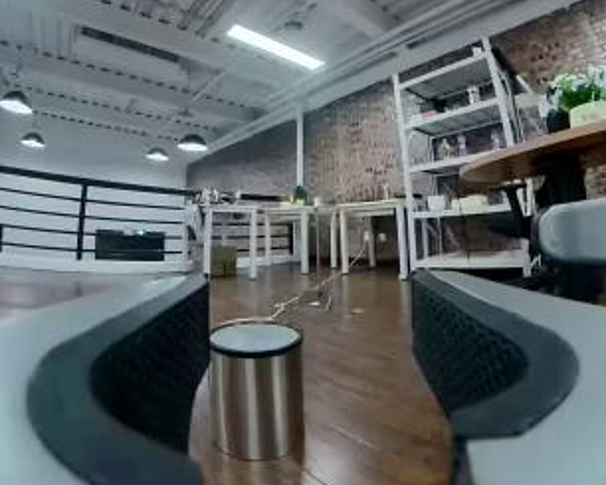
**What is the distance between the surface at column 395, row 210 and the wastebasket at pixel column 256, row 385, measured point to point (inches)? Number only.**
99.9

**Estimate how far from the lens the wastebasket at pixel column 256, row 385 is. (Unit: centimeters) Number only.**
70.5

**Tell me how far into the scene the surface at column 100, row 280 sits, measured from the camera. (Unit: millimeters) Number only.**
2604

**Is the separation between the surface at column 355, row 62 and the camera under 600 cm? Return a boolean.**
true

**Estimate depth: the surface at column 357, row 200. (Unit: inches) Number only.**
153.5

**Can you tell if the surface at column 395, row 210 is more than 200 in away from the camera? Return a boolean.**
false

